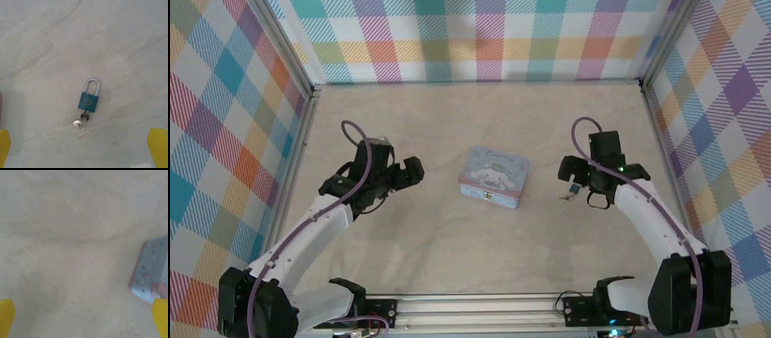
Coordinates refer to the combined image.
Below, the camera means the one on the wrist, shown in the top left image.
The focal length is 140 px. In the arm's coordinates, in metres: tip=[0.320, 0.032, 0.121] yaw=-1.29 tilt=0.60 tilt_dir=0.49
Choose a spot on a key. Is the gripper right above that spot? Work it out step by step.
Key: pixel (78, 124)
Where the gripper would land: (89, 118)
Error right in the picture ≈ -0.016 m
Error up in the picture ≈ -0.010 m
Picture right, in the arm's axes = (cos(yaw), sin(yaw)) = (cos(-1.29), sin(-1.29)) = (0.277, -0.961)
Picture up, in the arm's axes = (-sin(yaw), cos(yaw)) = (0.961, 0.277)
Move = error right × picture right + error up × picture up = -0.016 × (0.277, -0.961) + (-0.010) × (0.961, 0.277) = (-0.014, 0.013) m
Target = tip + move = (0.320, 0.032) + (-0.014, 0.013) = (0.306, 0.045) m
Distance to move = √((-0.014)² + 0.013²) = 0.019 m
Lined up (within 0.02 m)? 0.019 < 0.02, so yes
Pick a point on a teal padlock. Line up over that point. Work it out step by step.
Teal padlock: pixel (88, 101)
Where the gripper would land: (89, 118)
Error right in the picture ≈ 0.000 m
Error up in the picture ≈ 0.024 m
Picture right, in the arm's axes = (cos(yaw), sin(yaw)) = (cos(-1.29), sin(-1.29)) = (0.277, -0.961)
Picture up, in the arm's axes = (-sin(yaw), cos(yaw)) = (0.961, 0.277)
Move = error right × picture right + error up × picture up = 0.000 × (0.277, -0.961) + 0.024 × (0.961, 0.277) = (0.023, 0.007) m
Target = tip + move = (0.320, 0.032) + (0.023, 0.007) = (0.343, 0.039) m
Distance to move = √(0.023² + 0.007²) = 0.024 m
Lined up before moving (within 0.02 m)? 0.024 ≥ 0.02, so no
